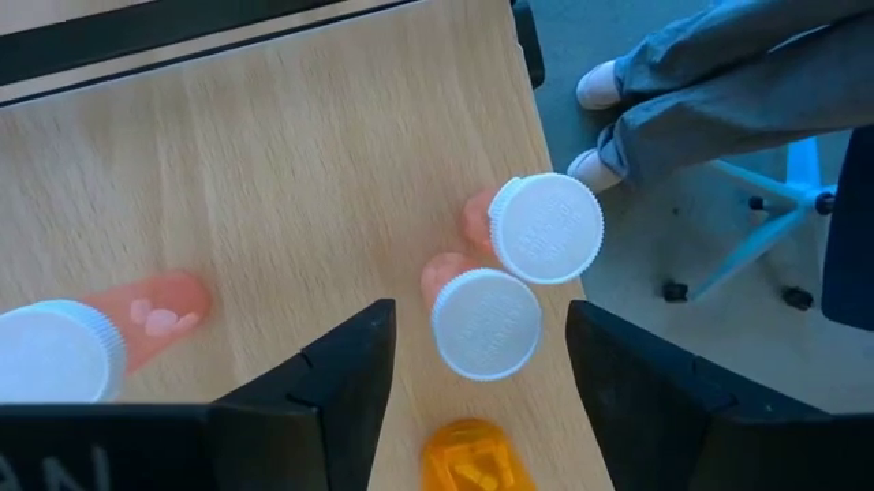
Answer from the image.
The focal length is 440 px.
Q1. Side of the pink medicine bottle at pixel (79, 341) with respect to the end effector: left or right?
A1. Left

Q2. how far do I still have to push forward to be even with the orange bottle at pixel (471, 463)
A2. 0.028 metres

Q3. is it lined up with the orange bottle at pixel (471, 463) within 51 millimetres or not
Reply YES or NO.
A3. NO

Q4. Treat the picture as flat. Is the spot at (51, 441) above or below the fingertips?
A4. Below

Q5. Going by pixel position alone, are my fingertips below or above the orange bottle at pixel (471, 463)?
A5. Above

